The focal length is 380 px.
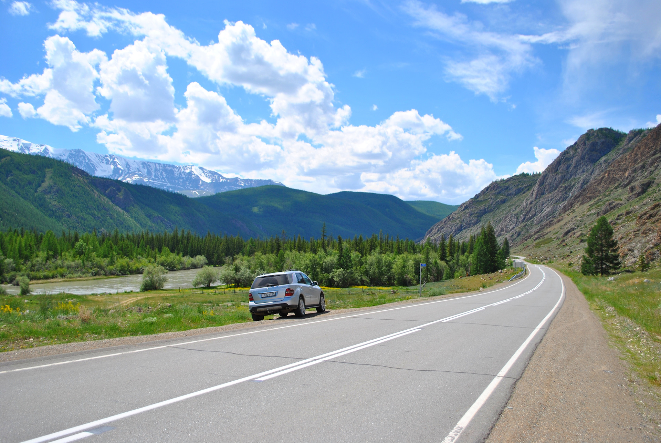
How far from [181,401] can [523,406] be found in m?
4.71

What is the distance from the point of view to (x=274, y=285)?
1545 cm

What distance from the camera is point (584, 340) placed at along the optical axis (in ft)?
35.8

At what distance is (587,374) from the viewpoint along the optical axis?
727 centimetres

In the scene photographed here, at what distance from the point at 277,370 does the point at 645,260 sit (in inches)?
2546

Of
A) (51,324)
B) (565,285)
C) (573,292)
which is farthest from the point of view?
(565,285)

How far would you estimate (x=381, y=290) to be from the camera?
7581cm

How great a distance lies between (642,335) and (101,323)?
1769 centimetres

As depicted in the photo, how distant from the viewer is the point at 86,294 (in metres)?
72.0

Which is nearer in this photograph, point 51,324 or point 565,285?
point 51,324

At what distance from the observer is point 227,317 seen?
15.5 meters

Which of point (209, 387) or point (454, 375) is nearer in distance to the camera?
point (209, 387)

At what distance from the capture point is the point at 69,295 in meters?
54.4

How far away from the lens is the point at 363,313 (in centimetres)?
1669

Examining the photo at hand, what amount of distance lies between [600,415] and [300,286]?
39.2 feet

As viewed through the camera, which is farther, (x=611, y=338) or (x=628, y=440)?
(x=611, y=338)

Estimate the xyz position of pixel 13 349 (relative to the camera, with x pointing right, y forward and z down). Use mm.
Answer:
(-7403, 8781, 2977)

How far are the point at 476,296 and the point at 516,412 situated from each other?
84.8 feet

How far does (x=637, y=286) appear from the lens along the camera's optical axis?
31234mm

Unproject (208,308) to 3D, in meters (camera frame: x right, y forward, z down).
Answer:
(-13.30, 41.00, 9.47)

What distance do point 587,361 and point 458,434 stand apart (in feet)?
19.4

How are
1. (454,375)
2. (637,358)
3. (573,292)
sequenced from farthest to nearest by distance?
1. (573,292)
2. (637,358)
3. (454,375)

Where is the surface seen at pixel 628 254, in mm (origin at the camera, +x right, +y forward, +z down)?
(50431, 63688, 5623)
